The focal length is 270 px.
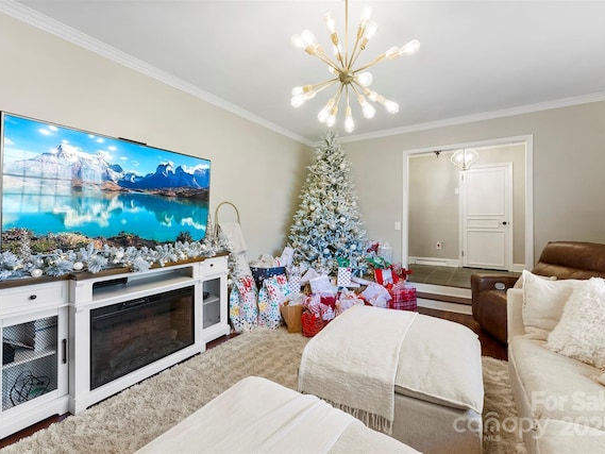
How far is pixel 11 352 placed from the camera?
5.33 ft

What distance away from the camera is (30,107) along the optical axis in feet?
6.33

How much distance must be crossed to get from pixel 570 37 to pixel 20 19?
13.3ft

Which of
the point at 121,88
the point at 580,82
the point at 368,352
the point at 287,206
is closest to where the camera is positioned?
the point at 368,352

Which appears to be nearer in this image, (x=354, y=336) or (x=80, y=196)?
(x=354, y=336)

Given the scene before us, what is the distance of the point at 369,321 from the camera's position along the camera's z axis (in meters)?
1.87

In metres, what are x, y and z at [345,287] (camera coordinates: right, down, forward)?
(0.55, 0.79, 3.57)

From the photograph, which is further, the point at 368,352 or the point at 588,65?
the point at 588,65

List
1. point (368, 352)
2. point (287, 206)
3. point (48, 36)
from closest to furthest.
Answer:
point (368, 352), point (48, 36), point (287, 206)

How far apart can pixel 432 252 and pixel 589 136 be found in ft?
11.4

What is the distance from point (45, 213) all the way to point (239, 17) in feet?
6.29

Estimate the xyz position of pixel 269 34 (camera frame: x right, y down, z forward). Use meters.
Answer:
(-0.26, -1.50, 2.14)

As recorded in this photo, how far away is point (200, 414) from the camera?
3.39 feet

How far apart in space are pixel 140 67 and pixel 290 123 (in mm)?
2069

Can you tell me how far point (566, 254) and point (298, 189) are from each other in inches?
140

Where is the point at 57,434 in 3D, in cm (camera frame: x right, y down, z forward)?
(-141, 120, 158)

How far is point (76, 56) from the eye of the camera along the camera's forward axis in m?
2.15

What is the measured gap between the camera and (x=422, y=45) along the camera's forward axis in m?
2.26

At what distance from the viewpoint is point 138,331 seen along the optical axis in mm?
2166

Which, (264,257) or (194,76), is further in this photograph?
(264,257)

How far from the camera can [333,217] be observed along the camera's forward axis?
3.98 meters

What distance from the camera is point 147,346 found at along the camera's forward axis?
2.22 meters

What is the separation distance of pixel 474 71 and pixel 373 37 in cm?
121
